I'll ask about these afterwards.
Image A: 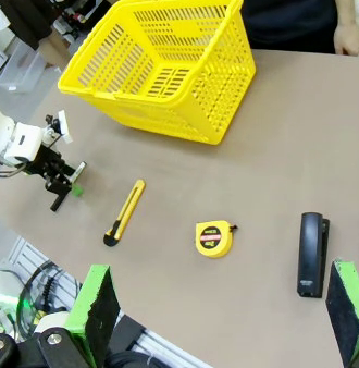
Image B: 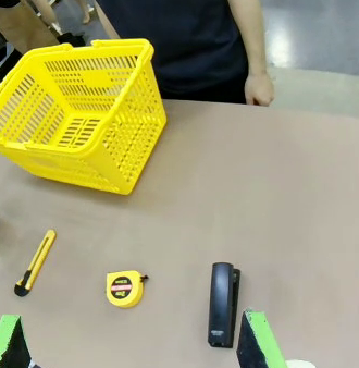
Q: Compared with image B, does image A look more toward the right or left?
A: left
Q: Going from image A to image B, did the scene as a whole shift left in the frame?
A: yes
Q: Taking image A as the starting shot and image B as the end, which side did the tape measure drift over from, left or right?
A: right
